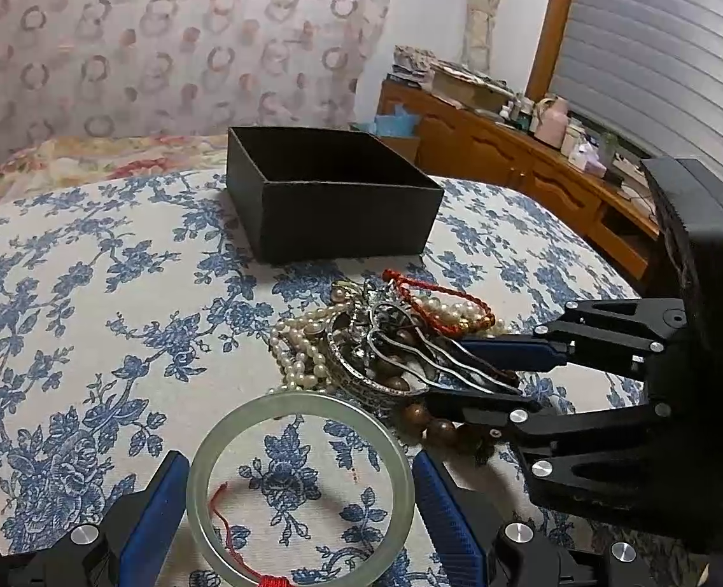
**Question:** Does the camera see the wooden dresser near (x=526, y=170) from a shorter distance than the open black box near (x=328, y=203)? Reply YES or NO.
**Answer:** NO

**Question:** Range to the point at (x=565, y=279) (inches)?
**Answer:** 13.8

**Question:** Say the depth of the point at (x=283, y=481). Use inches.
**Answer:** 5.4

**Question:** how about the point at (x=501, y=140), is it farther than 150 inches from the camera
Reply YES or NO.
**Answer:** NO

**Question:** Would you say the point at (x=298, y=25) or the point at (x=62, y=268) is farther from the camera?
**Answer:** point at (x=298, y=25)

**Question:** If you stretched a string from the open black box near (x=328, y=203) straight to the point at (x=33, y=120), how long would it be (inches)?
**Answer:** 82.4

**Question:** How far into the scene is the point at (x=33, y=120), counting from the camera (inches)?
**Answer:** 51.6

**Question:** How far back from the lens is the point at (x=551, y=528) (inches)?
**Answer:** 5.7

